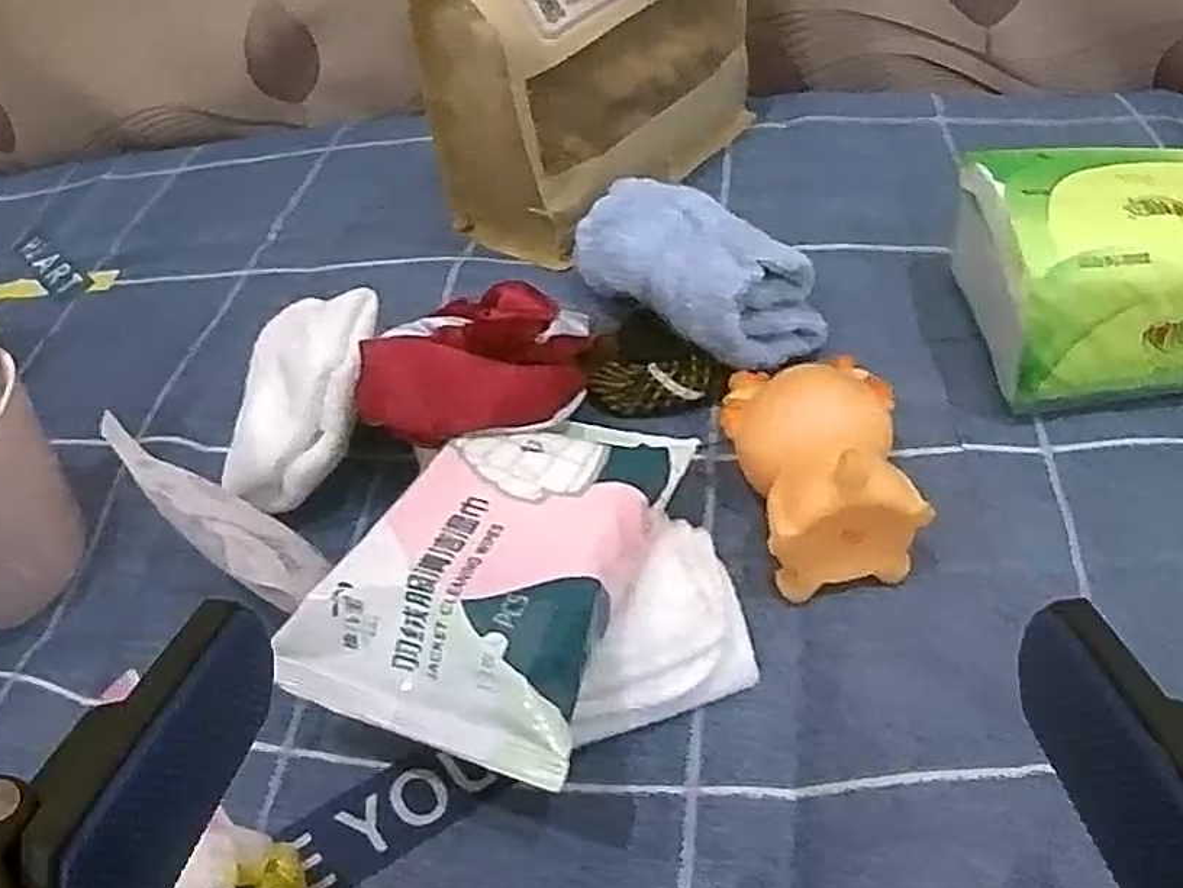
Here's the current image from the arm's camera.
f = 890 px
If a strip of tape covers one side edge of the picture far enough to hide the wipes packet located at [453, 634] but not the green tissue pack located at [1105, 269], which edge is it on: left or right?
left

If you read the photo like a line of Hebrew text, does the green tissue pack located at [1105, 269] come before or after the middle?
before

